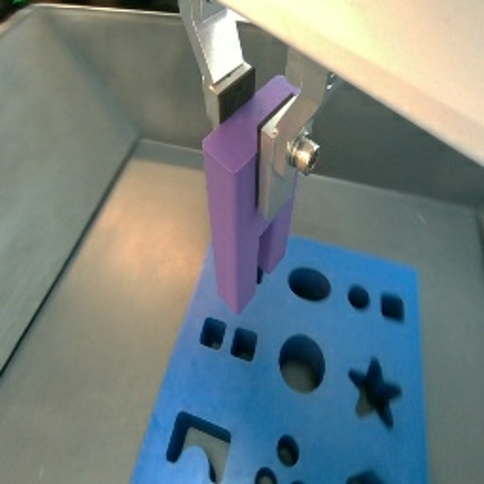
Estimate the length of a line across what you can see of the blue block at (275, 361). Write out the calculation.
Physical size ≈ 23.3 cm
Edge pixels: (171, 361), (420, 361)
Apparent size = 420 - 171 = 249 px
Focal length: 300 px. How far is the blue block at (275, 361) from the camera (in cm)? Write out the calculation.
Depth = focal length · physical size / apparent size = 300 · 23.3 / 249 = 28.1 cm
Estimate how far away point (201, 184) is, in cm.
46.1
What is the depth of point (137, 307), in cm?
36.7
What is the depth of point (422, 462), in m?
0.233
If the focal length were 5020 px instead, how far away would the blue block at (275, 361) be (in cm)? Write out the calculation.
Depth = focal length · physical size / apparent size = 5020 · 23.3 / 249 = 469.7 cm
